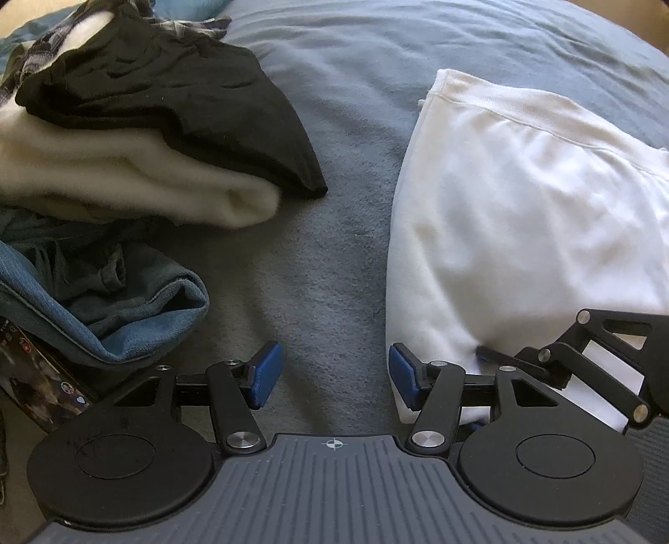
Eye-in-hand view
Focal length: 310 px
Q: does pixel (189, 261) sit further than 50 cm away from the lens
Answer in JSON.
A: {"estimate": false}
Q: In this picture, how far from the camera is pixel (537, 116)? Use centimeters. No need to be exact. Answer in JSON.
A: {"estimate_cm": 21}
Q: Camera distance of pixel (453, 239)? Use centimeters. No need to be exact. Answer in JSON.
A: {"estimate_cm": 18}
